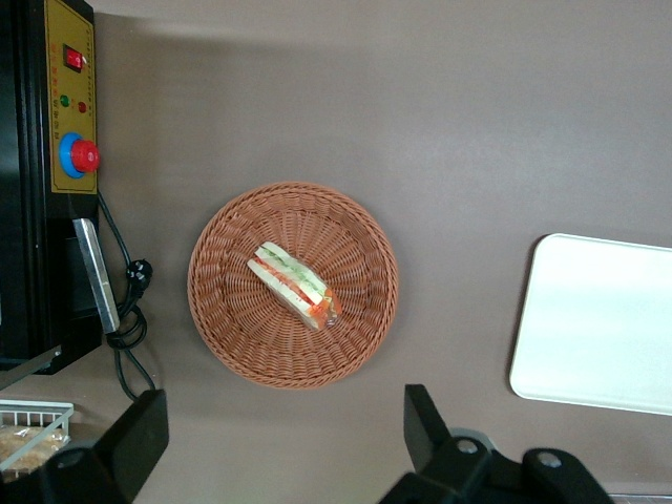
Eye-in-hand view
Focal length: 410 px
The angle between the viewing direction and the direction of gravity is 7 degrees.
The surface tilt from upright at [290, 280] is 44 degrees.
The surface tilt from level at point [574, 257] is 0 degrees.
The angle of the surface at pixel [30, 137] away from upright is 38 degrees.
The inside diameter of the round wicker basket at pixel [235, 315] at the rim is 10.8 inches.
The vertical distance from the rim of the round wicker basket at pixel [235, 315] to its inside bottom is 1.7 inches.
